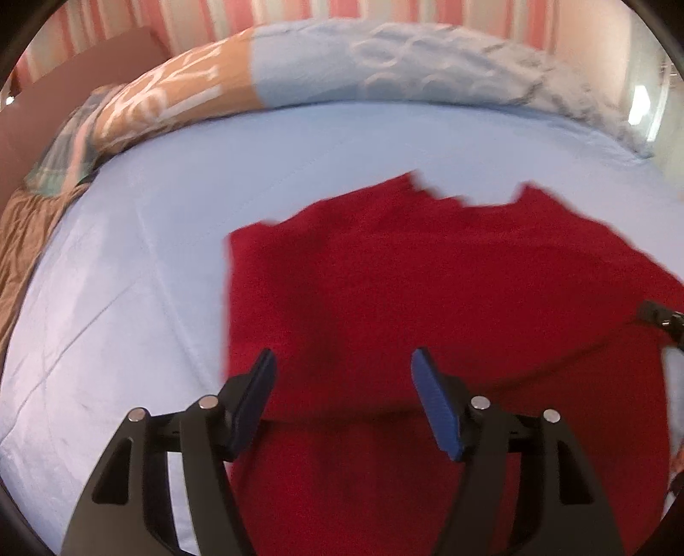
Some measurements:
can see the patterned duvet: yes
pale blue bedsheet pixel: (128, 256)
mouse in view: no
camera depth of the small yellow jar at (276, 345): not in view
